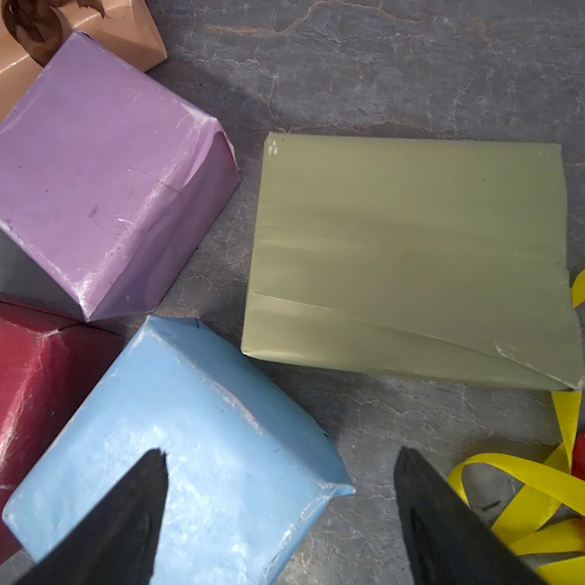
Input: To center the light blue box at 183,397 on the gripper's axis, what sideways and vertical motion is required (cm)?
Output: left 5.1 and down 3.9
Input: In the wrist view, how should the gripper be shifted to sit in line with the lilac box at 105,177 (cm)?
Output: left 10.8 and up 5.2
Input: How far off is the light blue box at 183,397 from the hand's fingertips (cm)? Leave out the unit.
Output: 9.3
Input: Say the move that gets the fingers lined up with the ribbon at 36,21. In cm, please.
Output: left 18.5 and up 14.3
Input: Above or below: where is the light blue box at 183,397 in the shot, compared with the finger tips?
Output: above
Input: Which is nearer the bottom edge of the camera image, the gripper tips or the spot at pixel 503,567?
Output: the spot at pixel 503,567
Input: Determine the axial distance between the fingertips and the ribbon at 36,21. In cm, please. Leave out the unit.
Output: 23.9
